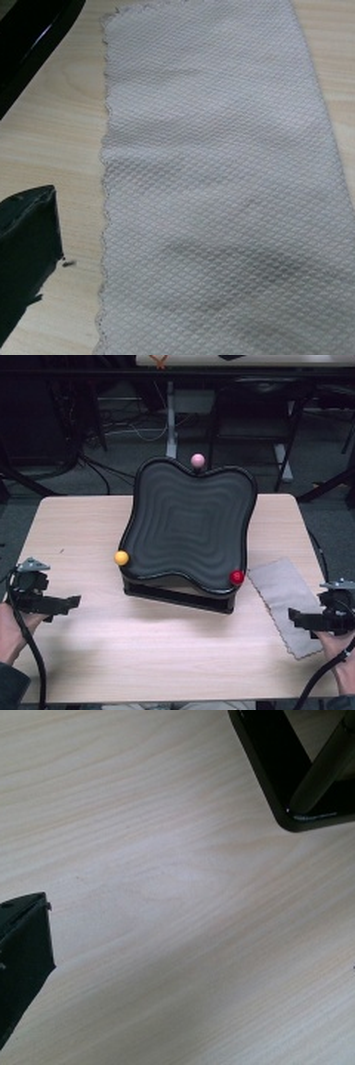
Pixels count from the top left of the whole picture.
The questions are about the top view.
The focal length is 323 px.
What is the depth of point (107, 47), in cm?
21.2
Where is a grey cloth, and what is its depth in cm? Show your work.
Position in the image: (228, 178)
Edge pixels: (104, 177), (343, 177)
Size in the image = 343 - 104 = 239 px
Physical size ~ 12.6 cm
Distance from the camera = focal length * physical size / size in the image = 323 * 12.6 / 239 = 17.0 cm
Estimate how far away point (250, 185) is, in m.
0.17
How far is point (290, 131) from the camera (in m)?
0.18
